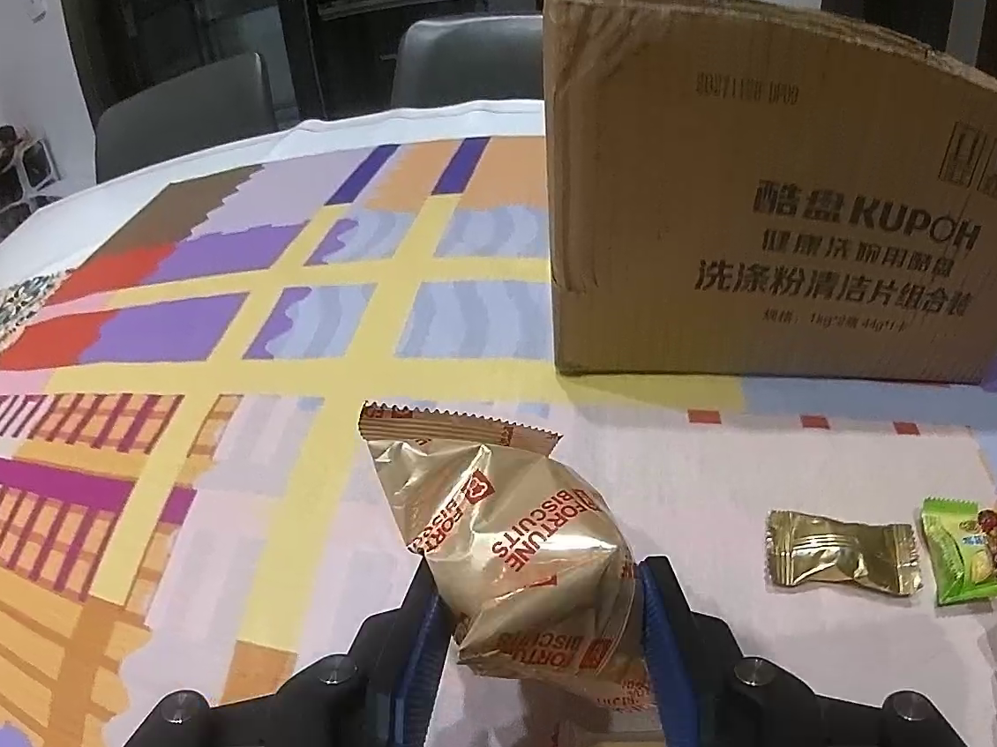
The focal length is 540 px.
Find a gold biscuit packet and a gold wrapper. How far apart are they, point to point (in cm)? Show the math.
Gold biscuit packet: at (528, 555), depth ≈ 9.5 cm
Gold wrapper: at (807, 547), depth ≈ 16.5 cm
Difference across the image ≈ 9.3 cm
Depth difference = 16.5 - 9.5 = 7.0 cm
Distance = √(difference across the image² + depth difference²) = √(9.3² + 7.0²) = 11.6 cm
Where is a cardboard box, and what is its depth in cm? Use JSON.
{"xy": [778, 188], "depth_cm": 15.4}
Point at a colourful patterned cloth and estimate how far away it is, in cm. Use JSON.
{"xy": [151, 503], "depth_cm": 19.0}
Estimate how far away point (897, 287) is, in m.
0.180
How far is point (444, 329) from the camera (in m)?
0.254
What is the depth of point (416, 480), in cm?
10.5
